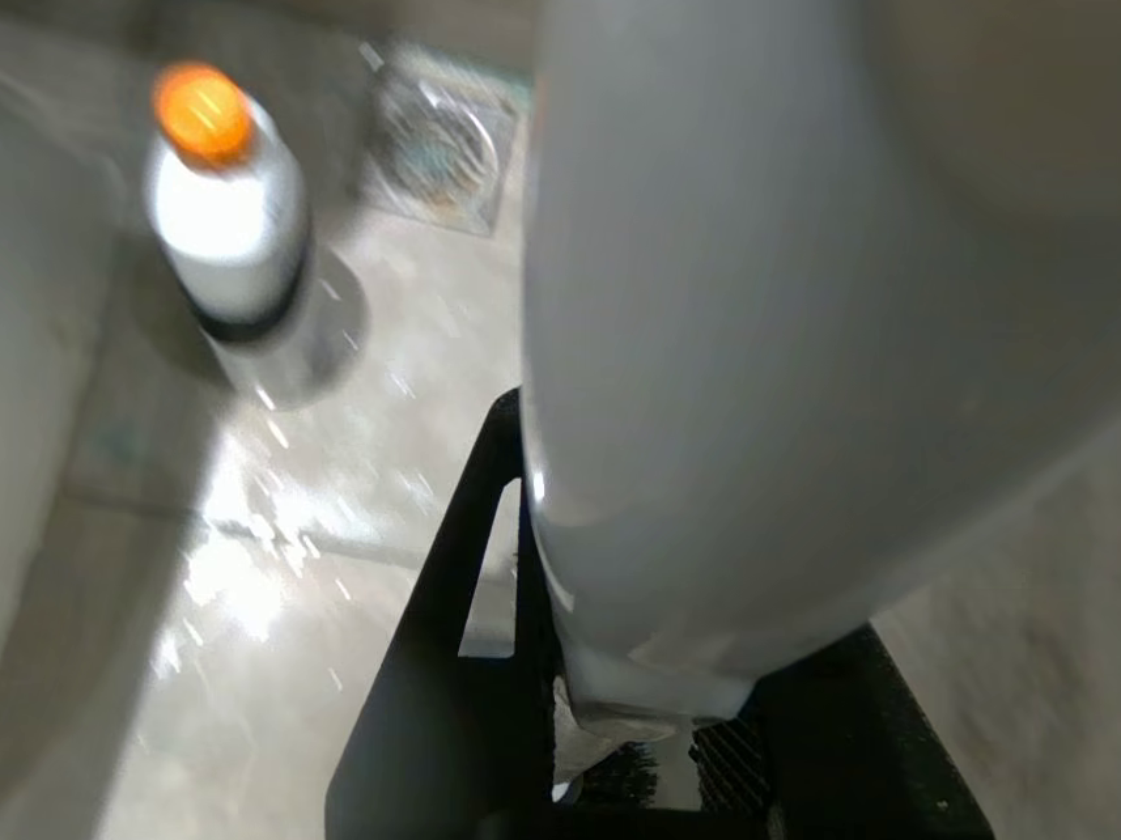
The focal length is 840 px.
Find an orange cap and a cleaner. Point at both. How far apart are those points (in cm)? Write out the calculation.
Orange cap: pixel (202, 110), depth ~ 28.9 cm
Cleaner: pixel (225, 182), depth ~ 31.4 cm
Gap in the image plane ~ 1.7 cm
Depth gap = 31.4 - 28.9 = 2.5 cm
Straight-line distance = sqrt(gap in the image plane**2 + depth gap**2) = sqrt(1.7**2 + 2.5**2) = 3.0 cm
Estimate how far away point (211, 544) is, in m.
0.523
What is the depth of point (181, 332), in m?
0.540
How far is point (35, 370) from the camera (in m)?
0.467
